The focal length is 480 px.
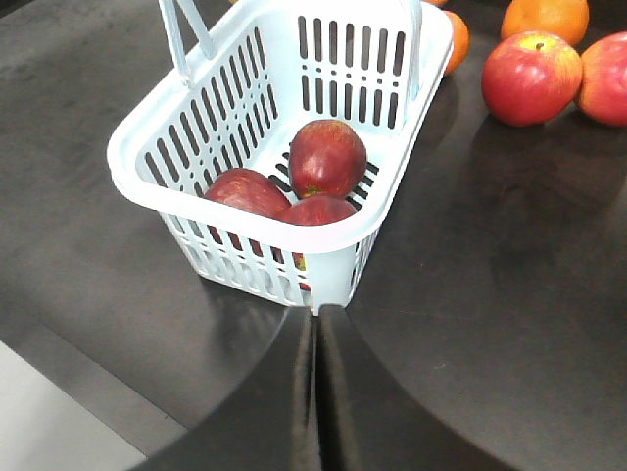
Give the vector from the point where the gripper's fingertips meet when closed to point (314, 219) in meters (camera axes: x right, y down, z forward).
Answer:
(0.001, -0.035, 0.238)

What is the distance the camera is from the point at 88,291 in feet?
1.399

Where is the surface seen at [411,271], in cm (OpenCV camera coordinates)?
(8.1, 3.7, 40.7)

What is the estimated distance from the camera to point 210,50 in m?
0.397

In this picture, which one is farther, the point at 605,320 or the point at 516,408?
the point at 605,320

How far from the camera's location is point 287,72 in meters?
0.496

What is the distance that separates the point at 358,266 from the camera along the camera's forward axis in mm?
362

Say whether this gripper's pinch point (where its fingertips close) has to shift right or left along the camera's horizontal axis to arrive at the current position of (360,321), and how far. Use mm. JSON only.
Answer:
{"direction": "right", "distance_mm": 36}

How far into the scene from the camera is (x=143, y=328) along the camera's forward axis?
1.321 ft

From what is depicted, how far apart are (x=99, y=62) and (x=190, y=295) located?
429mm

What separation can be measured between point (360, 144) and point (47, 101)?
0.418 m

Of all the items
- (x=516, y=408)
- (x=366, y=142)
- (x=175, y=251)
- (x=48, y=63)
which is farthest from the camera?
(x=48, y=63)

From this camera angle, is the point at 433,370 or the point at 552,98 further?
the point at 552,98

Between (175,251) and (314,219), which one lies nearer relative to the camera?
(314,219)

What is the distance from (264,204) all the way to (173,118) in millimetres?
97

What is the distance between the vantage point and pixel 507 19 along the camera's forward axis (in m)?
0.546

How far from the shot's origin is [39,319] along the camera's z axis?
411mm

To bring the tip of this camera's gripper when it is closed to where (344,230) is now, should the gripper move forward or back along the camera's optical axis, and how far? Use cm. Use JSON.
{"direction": "forward", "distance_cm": 15.9}

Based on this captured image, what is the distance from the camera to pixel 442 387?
0.346 m

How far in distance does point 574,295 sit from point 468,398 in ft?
0.407

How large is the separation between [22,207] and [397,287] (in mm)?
377

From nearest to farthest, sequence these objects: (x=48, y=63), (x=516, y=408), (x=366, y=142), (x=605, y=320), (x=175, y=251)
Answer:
(x=516, y=408) → (x=605, y=320) → (x=175, y=251) → (x=366, y=142) → (x=48, y=63)

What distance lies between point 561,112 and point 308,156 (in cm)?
28.2

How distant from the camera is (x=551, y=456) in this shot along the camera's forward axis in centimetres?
31.5

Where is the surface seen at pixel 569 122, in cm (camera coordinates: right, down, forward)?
(26.1, -10.6, 50.7)

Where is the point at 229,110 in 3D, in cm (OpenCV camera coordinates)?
(-7.5, -10.4, 44.4)

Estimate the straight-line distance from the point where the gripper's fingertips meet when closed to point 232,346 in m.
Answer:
0.283
